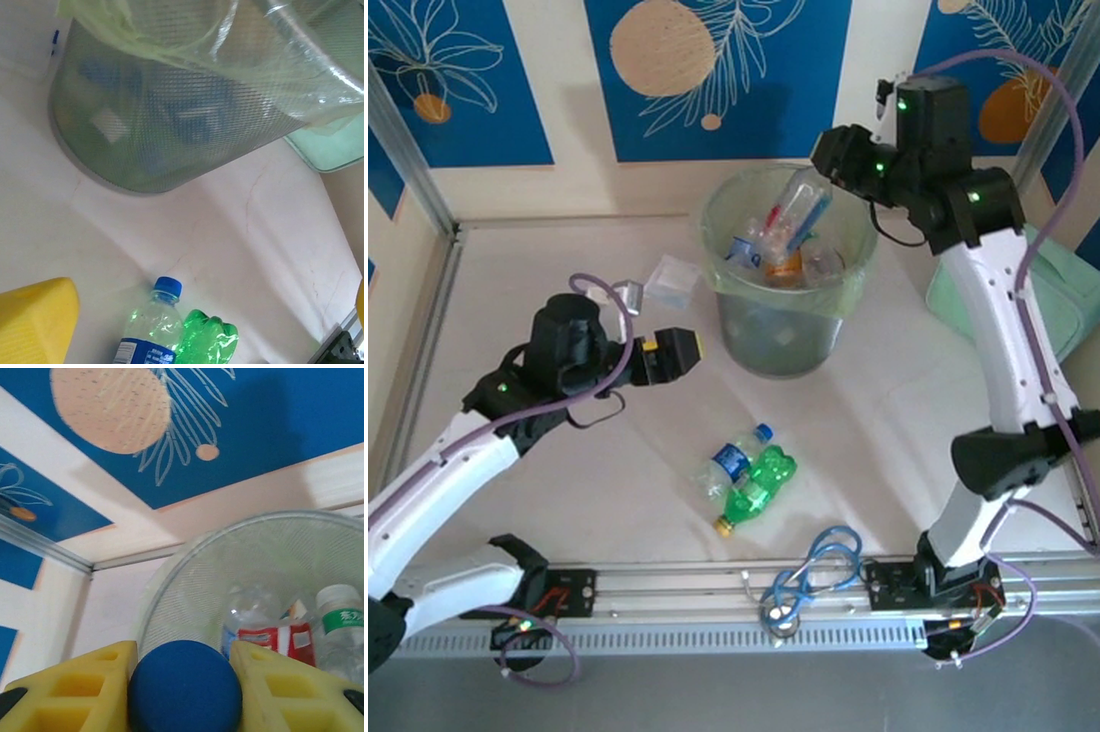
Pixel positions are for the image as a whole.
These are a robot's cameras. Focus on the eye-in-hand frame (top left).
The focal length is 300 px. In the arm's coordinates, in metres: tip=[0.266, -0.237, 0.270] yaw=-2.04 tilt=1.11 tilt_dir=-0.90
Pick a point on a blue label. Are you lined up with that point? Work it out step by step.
Blue label: pixel (148, 352)
Going straight down, the gripper lands at: (35, 326)
Offset right in the image ≈ 0.086 m
Offset up in the image ≈ -0.020 m
Image right, in the arm's axes = (cos(yaw), sin(yaw)) = (cos(-2.04), sin(-2.04)) = (-0.452, -0.892)
Image up, in the arm's axes = (-sin(yaw), cos(yaw)) = (0.892, -0.452)
Move = offset right × image right + offset up × image up = 0.086 × (-0.452, -0.892) + (-0.020) × (0.892, -0.452) = (-0.057, -0.068) m
Target = tip + move = (0.266, -0.237) + (-0.057, -0.068) = (0.209, -0.305) m
Length of the move = √((-0.057)² + (-0.068)²) = 0.089 m
Lined up (within 0.02 m)? 0.089 ≥ 0.02, so no
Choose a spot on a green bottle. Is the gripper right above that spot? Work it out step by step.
Green bottle: pixel (208, 341)
Going straight down, the gripper lands at: (35, 326)
Offset right in the image ≈ 0.149 m
Offset up in the image ≈ -0.012 m
Image right, in the arm's axes = (cos(yaw), sin(yaw)) = (cos(-2.04), sin(-2.04)) = (-0.452, -0.892)
Image up, in the arm's axes = (-sin(yaw), cos(yaw)) = (0.892, -0.452)
Move = offset right × image right + offset up × image up = 0.149 × (-0.452, -0.892) + (-0.012) × (0.892, -0.452) = (-0.078, -0.127) m
Target = tip + move = (0.266, -0.237) + (-0.078, -0.127) = (0.188, -0.364) m
Length of the move = √((-0.078)² + (-0.127)²) = 0.149 m
Lined up (within 0.02 m)? 0.149 ≥ 0.02, so no
